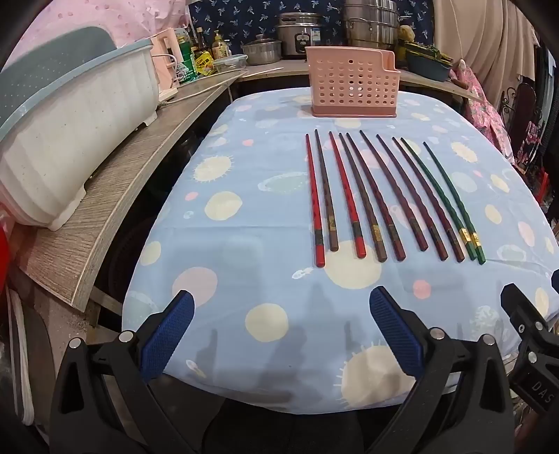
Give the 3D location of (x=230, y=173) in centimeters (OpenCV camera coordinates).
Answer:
(-7.2, -7.7, 29.8)

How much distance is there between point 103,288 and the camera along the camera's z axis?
40.1cm

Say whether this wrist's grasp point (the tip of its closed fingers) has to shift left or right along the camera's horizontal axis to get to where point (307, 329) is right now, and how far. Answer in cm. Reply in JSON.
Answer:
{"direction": "right", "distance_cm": 2.2}

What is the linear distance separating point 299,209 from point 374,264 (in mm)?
101

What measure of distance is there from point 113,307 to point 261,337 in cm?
22.0

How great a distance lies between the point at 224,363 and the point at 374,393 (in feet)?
0.397

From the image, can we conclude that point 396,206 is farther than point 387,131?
No

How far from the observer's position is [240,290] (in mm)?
185

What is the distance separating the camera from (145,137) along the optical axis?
0.308 m

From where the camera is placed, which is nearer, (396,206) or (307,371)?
(307,371)

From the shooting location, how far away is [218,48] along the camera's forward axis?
0.792m

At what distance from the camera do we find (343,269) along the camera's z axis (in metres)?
0.186

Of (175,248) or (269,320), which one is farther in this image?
(175,248)

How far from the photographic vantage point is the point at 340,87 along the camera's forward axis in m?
0.337

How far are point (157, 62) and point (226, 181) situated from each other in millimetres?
596

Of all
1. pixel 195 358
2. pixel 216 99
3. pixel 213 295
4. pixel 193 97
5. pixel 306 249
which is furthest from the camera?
pixel 216 99

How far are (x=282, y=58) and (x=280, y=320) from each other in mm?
1111

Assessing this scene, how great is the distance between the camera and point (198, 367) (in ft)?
0.467

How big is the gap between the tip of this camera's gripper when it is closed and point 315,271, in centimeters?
6.6

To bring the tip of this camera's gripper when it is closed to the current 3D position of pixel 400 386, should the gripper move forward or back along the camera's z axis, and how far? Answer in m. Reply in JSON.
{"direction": "back", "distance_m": 0.019}

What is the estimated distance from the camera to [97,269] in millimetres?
157

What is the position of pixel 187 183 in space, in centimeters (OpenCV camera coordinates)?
(-14.1, -6.6, 30.2)

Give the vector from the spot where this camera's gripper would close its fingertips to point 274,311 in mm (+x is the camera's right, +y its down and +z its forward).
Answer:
(-5, 36, 39)

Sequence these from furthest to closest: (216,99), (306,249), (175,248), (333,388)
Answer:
(216,99), (175,248), (306,249), (333,388)

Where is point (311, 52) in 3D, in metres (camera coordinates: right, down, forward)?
(0.055, -0.311, 0.287)

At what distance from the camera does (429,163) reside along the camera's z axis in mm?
263

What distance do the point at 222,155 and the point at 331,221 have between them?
0.219 meters
